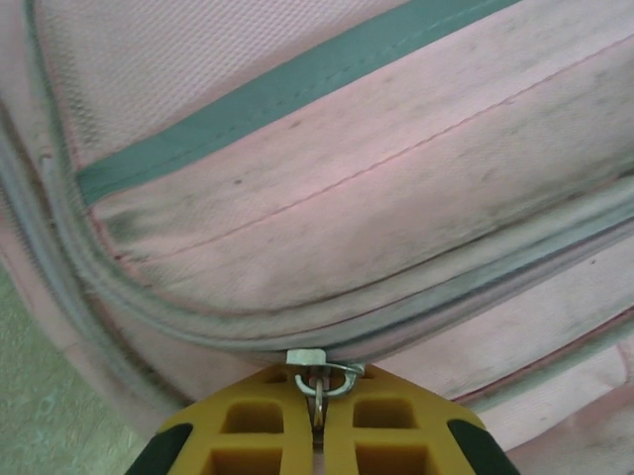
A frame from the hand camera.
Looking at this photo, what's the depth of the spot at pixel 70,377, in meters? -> 0.172 meters
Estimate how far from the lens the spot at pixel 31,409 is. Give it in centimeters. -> 16.6 centimeters
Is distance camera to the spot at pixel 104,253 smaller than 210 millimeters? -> yes
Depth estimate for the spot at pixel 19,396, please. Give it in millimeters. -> 167 millimeters
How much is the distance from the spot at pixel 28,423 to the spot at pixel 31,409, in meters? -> 0.005 meters
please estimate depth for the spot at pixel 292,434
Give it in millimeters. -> 61 millimeters
